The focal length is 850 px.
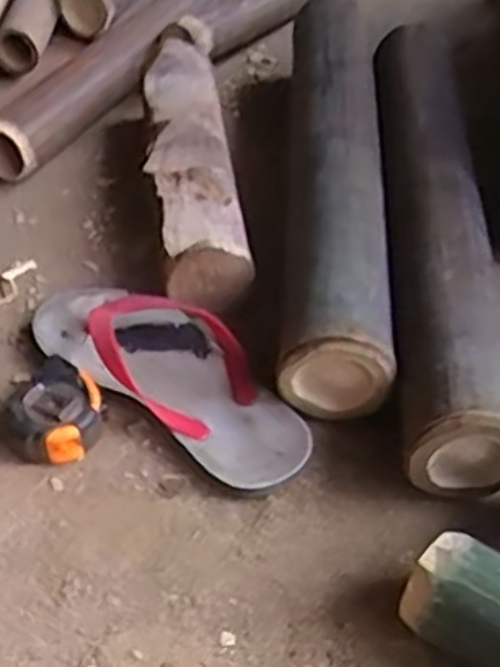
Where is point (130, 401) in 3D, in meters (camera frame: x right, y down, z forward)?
(-0.083, 0.047, 0.592)

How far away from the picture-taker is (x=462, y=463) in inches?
19.98

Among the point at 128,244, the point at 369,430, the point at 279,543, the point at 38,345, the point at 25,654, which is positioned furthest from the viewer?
the point at 128,244

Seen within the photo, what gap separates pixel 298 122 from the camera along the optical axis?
0.795 m

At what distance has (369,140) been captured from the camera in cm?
74.1

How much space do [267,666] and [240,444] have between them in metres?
0.155

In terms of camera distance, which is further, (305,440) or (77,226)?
(77,226)

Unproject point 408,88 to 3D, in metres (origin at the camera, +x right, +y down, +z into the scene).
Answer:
(0.136, -0.207, 0.762)

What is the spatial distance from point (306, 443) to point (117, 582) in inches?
6.03

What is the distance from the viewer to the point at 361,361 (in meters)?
0.542

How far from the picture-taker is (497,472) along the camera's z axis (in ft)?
1.669

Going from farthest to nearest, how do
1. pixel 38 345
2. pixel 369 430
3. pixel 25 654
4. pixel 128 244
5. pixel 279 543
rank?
pixel 128 244 → pixel 38 345 → pixel 369 430 → pixel 279 543 → pixel 25 654

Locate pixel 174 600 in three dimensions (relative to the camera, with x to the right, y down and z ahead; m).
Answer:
(-0.045, 0.157, 0.488)

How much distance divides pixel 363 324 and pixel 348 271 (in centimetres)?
5.0

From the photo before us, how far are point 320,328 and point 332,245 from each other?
9.7 cm

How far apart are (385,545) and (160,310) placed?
9.77 inches

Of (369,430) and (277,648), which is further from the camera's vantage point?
(369,430)

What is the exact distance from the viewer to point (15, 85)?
93.0 cm

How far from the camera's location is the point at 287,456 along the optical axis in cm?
55.2

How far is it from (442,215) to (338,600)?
0.307 metres

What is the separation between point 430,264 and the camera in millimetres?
610

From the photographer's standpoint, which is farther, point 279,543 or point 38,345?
point 38,345

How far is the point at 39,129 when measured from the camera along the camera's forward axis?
31.73 inches
